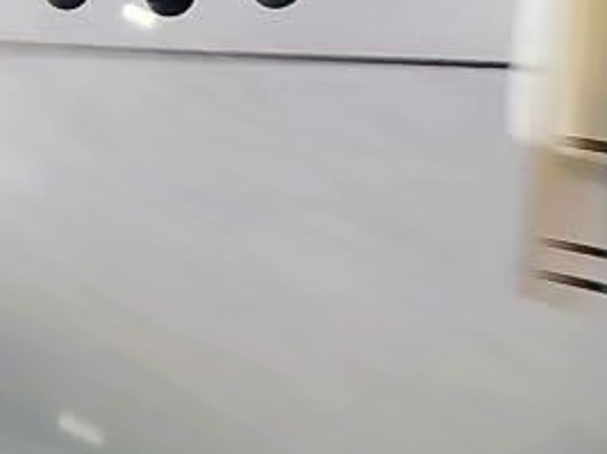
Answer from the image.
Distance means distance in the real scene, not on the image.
**Distance of point (560, 234) relative to point (230, 228)?**
0.324 meters

**At what distance from the camera does point (183, 230) appear?**
0.880 meters

**i need the depth for point (385, 436)**
0.999 meters

**Point (223, 39) is how far from the camera?**
0.663 meters

